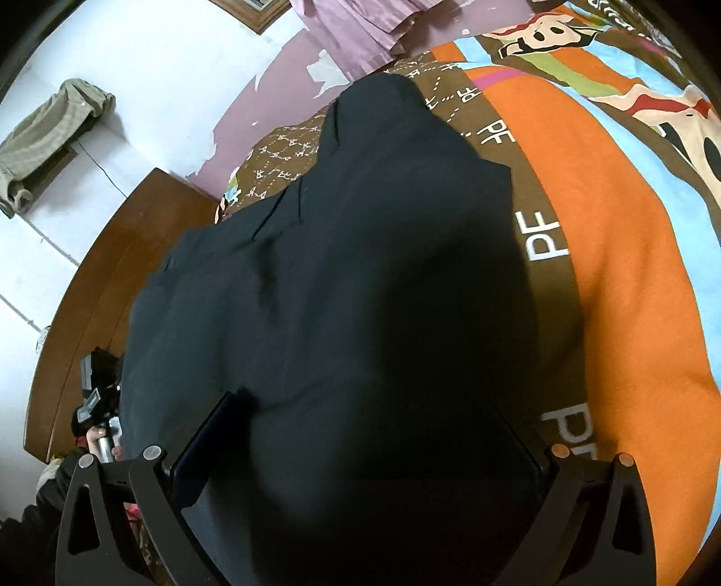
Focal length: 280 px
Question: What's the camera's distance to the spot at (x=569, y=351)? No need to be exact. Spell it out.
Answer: Nine centimetres.

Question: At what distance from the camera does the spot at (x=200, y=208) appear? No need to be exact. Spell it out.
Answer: One hundred twelve centimetres.

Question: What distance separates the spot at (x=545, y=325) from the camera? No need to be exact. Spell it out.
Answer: Ten centimetres.

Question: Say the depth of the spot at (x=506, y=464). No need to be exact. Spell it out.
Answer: Seven centimetres.

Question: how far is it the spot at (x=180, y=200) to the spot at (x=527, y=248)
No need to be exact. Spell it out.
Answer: One hundred thirty-eight centimetres.

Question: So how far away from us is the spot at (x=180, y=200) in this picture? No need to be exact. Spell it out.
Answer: One hundred three centimetres.

